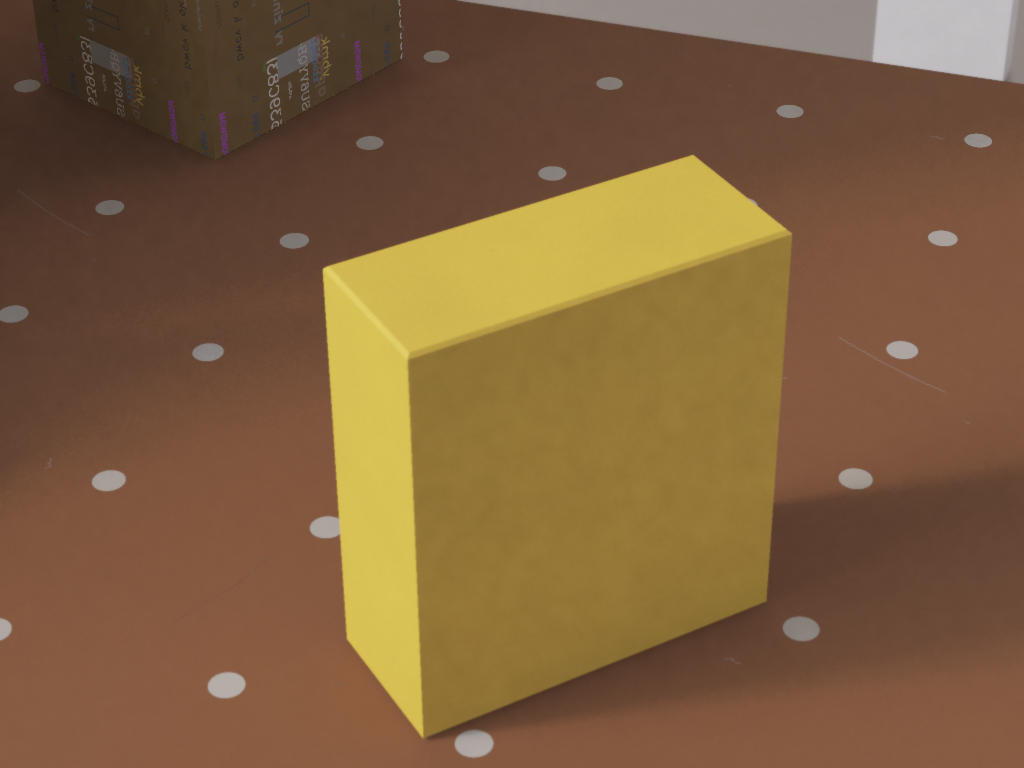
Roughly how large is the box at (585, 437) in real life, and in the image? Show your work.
Actual size ≈ 9.1 cm
Opposite edges: (339, 513), (781, 378)
Apparent size = √((781 − 339)² + (513 − 378)²) = 462 px
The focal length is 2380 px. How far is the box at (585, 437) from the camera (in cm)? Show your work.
Distance from the camera = focal length × actual size ÷ apparent size = 2380 × 9.1 ÷ 462 = 46.9 cm
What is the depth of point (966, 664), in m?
0.486
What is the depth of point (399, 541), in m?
0.447
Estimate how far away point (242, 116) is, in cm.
65.4
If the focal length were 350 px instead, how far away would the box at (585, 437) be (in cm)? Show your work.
Distance from the camera = focal length × actual size ÷ apparent size = 350 × 9.1 ÷ 462 = 6.9 cm
